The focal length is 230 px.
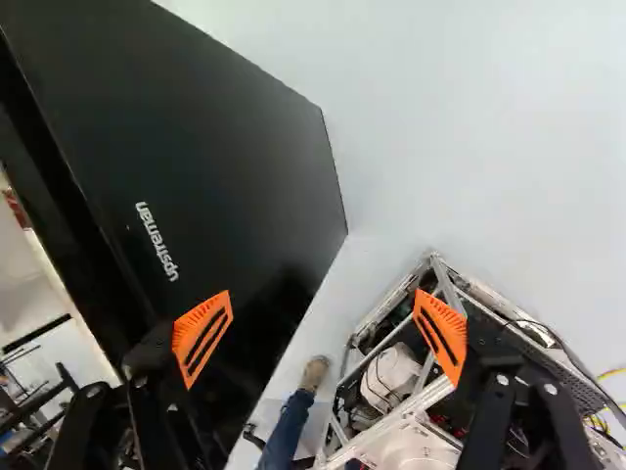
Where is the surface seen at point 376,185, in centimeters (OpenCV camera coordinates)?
(19.3, -21.0, 84.0)

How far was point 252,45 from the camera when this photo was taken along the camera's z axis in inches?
31.51

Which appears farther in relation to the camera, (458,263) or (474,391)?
(458,263)

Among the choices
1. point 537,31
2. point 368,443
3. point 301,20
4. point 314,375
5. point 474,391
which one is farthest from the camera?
point 314,375

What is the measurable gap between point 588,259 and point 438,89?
0.728 metres

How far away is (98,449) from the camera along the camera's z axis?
0.086 metres

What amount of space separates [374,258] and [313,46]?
76.2 centimetres

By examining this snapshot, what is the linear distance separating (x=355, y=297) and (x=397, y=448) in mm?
586

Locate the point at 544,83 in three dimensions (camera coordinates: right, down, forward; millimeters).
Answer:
(620, -447, 632)

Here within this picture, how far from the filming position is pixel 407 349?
2.036ft

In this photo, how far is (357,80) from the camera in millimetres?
753

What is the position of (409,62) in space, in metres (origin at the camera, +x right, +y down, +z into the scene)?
(0.263, -0.549, 0.700)

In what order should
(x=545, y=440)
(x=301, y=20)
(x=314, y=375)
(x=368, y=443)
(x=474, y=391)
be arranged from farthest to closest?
(x=314, y=375), (x=301, y=20), (x=368, y=443), (x=474, y=391), (x=545, y=440)

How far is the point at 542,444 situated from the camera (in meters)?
0.089

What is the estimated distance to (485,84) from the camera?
26.35 inches

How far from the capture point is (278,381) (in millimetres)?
1324

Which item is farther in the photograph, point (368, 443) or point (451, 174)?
point (451, 174)

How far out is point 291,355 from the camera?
1.231 m

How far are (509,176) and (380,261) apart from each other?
497mm

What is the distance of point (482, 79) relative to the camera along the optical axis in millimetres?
667

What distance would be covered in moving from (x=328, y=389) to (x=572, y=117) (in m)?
1.441

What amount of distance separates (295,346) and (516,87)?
1.312 meters

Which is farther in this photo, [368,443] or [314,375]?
[314,375]
